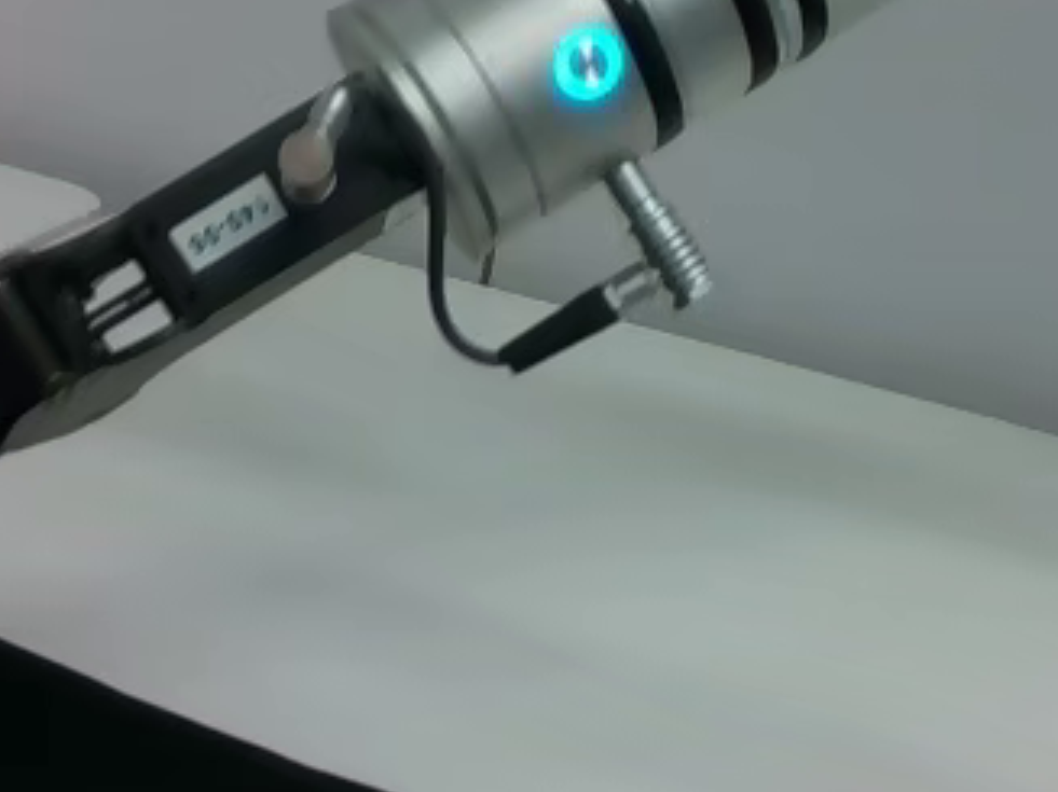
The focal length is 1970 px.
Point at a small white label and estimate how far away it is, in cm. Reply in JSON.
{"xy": [237, 218], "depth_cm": 41.7}
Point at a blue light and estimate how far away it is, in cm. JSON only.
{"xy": [590, 63], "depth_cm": 41.2}
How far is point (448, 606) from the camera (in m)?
0.567
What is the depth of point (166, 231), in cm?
41.6
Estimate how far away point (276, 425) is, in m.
0.675
